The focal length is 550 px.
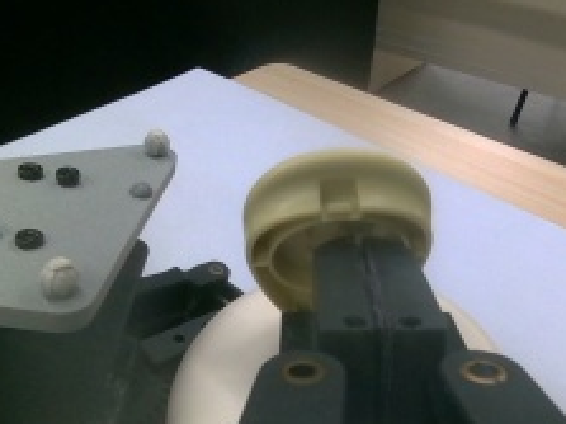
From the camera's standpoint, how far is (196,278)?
17.9cm

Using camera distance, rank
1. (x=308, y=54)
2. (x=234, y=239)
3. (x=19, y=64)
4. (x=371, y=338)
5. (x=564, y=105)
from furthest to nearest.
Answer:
(x=564, y=105) > (x=308, y=54) > (x=19, y=64) > (x=234, y=239) > (x=371, y=338)

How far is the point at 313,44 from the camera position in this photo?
3.948 feet

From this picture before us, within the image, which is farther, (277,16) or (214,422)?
(277,16)

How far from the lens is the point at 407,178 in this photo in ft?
0.32

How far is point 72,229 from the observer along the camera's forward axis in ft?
0.32

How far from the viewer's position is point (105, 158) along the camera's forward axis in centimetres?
12.2

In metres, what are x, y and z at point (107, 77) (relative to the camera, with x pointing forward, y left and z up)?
(0.877, 0.269, 0.206)

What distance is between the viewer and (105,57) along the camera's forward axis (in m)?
0.86

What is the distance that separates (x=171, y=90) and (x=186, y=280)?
369 millimetres

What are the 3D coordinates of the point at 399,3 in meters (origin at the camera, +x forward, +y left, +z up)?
(1.551, -0.326, 0.574)

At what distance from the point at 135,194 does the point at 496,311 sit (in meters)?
0.22

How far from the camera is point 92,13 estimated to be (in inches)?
32.44

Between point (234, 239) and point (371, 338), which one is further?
point (234, 239)

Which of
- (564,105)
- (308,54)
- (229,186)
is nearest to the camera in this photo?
(229,186)

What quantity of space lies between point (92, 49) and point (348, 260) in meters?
0.84

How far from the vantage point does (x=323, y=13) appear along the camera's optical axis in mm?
1187

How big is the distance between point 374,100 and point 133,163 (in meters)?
0.43

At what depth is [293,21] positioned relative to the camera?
1.13 m

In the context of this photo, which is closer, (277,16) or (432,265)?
(432,265)

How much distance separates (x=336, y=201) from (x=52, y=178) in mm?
56

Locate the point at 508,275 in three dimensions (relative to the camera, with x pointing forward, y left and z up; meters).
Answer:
(0.297, -0.125, -0.035)

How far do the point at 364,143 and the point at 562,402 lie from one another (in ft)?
0.81
